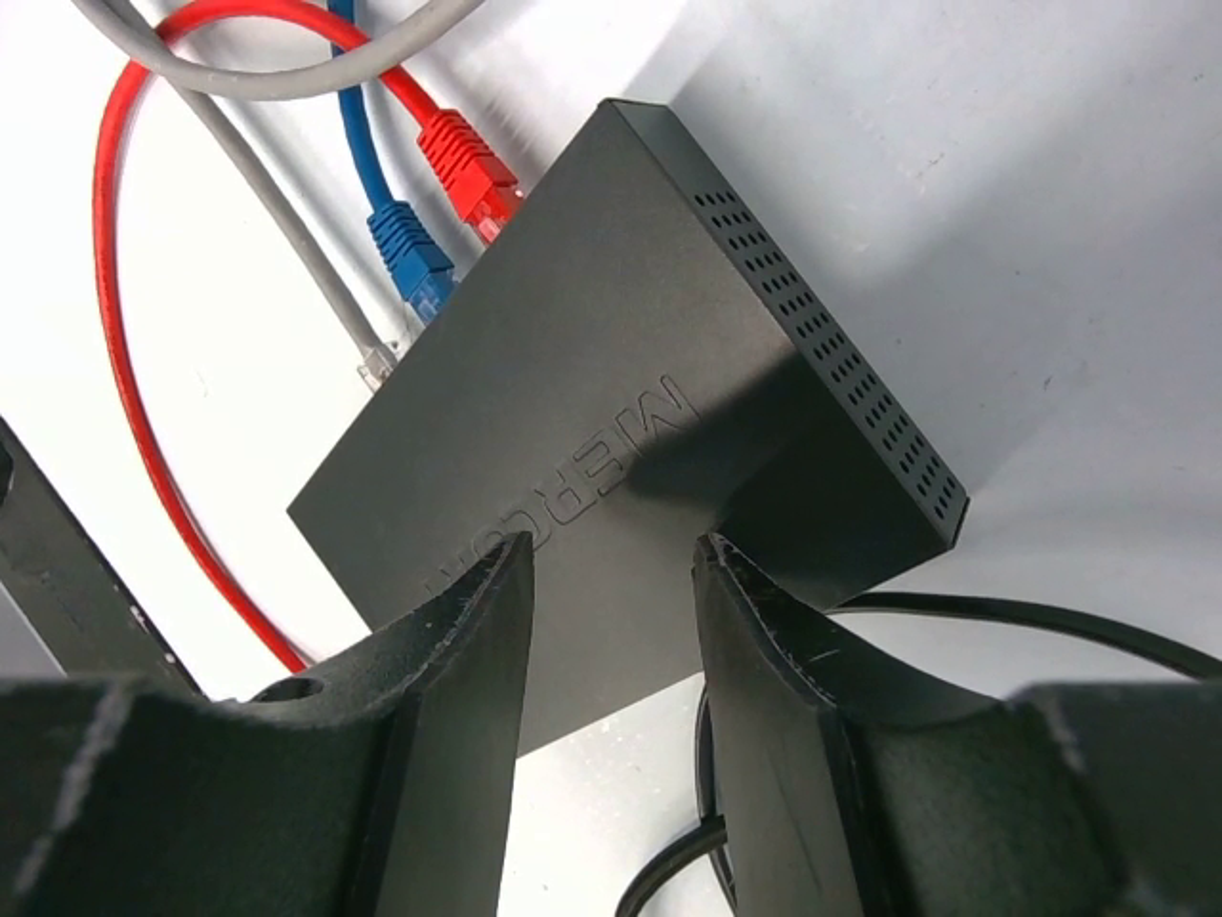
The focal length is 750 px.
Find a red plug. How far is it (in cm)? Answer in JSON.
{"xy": [482, 186], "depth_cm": 16.0}
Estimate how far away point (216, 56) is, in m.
0.209
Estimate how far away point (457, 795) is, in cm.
8.2
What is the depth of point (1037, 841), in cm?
3.5
